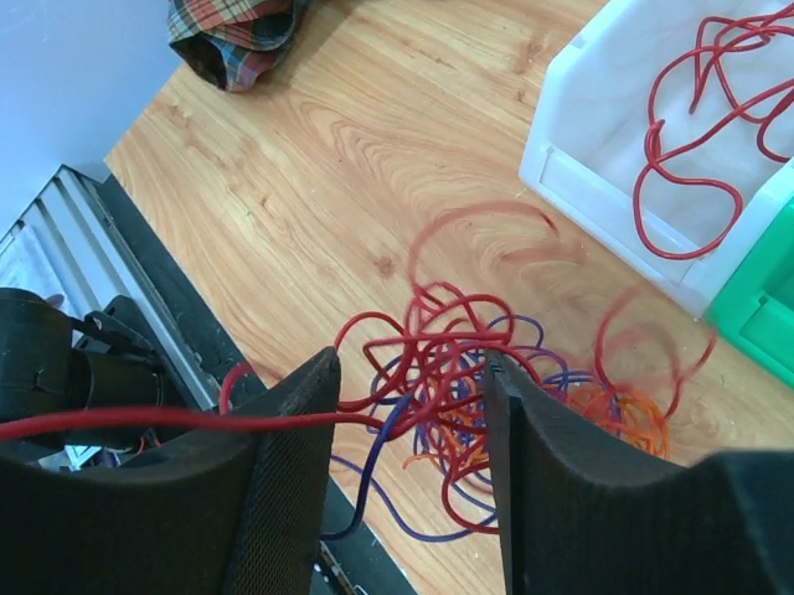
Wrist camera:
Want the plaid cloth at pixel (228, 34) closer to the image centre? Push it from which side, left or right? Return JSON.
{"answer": "left"}
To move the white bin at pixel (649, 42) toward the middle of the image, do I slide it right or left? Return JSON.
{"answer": "left"}
